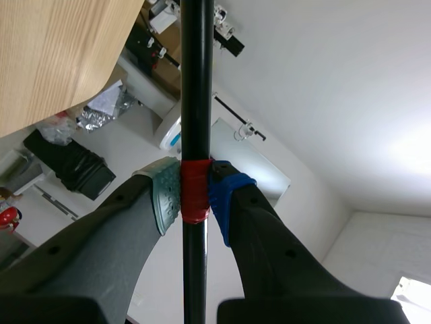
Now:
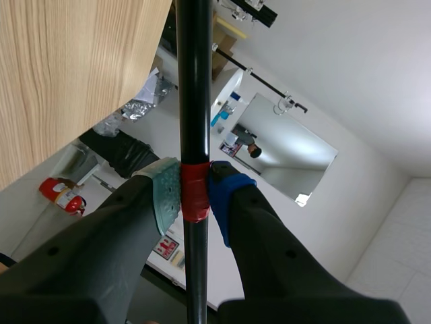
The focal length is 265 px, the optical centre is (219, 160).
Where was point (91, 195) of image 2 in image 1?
[30, 207]
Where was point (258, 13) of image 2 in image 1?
[226, 42]
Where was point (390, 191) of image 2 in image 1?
[336, 222]
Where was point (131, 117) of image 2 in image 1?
[87, 126]
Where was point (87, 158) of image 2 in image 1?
[30, 166]
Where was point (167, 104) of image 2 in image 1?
[127, 119]
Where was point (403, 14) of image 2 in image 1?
[352, 63]
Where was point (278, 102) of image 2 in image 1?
[239, 129]
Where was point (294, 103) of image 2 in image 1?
[254, 130]
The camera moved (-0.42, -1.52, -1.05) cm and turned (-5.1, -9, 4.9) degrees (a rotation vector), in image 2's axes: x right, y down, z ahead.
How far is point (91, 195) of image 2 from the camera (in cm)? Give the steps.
Same point in image 1: (30, 207)
Lens distortion: small
With the camera's turn undone = (30, 207) rotated by (5.1, 9, -4.9) degrees = (92, 193)
Disparity in y = 193 − 195 = -2 px, too small to triangulate
Depth by eye ≈ 240.3 cm
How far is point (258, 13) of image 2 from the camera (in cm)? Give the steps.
Same point in image 1: (226, 42)
Lens distortion: small
With the camera's turn undone = (226, 42) rotated by (5.1, 9, -4.9) degrees = (258, 9)
Disparity in y = 9 − 13 = -4 px, too small to triangulate
Depth by eye ≈ 145.7 cm
